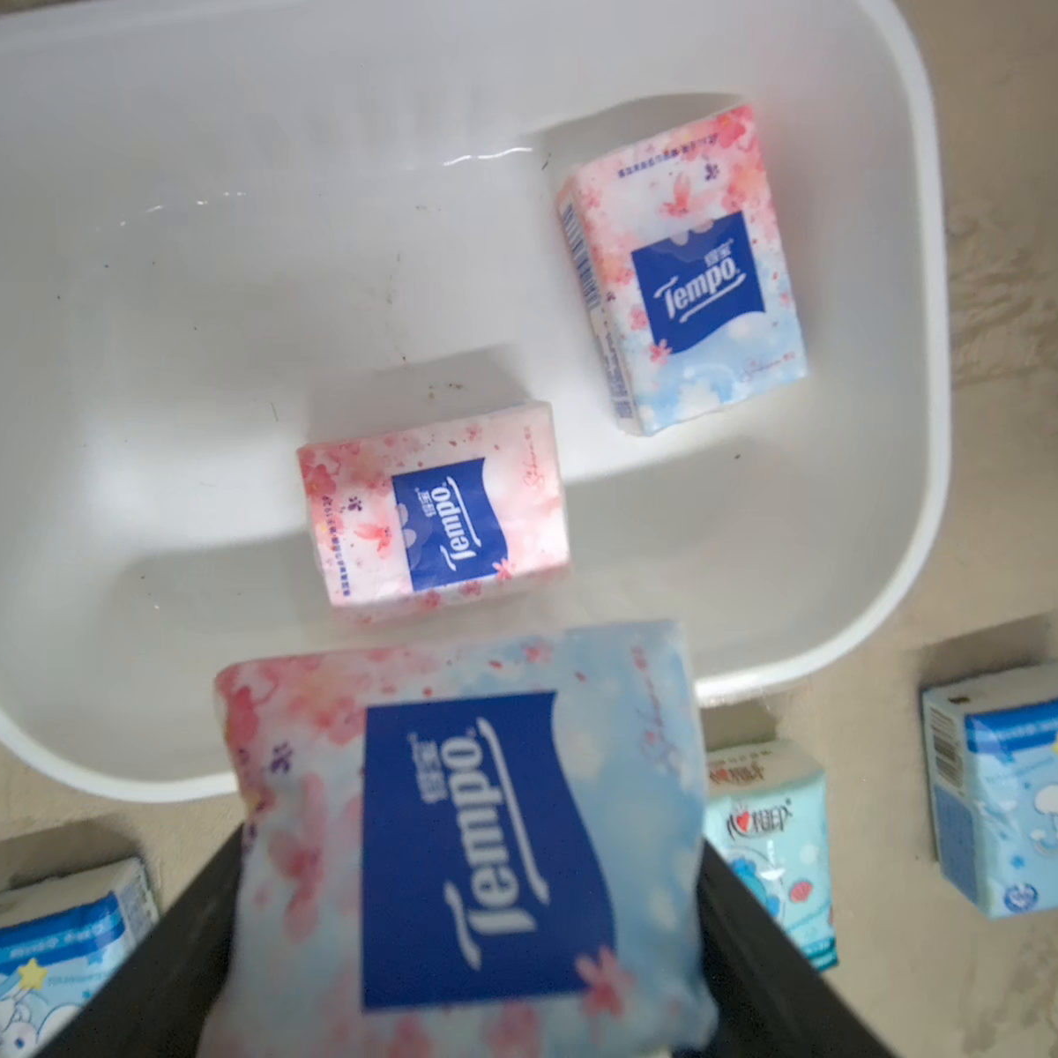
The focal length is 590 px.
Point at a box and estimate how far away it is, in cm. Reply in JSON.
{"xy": [54, 935], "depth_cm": 18.4}
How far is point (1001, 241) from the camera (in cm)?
19.9
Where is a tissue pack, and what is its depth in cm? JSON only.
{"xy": [1024, 729], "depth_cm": 19.9}
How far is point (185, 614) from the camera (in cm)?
19.4
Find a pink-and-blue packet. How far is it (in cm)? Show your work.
Position in the image: (472, 787)
Edges: (247, 854), (699, 836)
Span in the image = sqrt((699 - 247)^2 + (854 - 836)^2) = 452 px
True span: about 6.2 cm
Distance = focal length * true span / span in the image = 590 * 6.2 / 452 = 8.1 cm
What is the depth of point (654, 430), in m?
0.172
